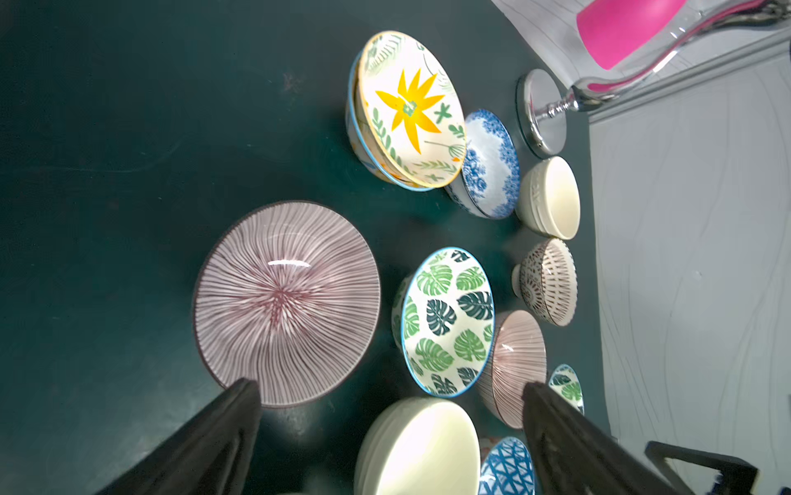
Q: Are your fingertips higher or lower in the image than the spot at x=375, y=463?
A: Higher.
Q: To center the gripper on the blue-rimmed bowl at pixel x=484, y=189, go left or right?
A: Right.
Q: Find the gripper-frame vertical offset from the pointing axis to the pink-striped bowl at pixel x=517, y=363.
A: Down: 7.6 in.
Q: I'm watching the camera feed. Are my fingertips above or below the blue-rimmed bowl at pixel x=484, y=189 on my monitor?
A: Below.
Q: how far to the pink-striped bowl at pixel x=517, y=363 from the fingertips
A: ~12.0 in.
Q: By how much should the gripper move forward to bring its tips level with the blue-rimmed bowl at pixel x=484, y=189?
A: ~10.5 in.
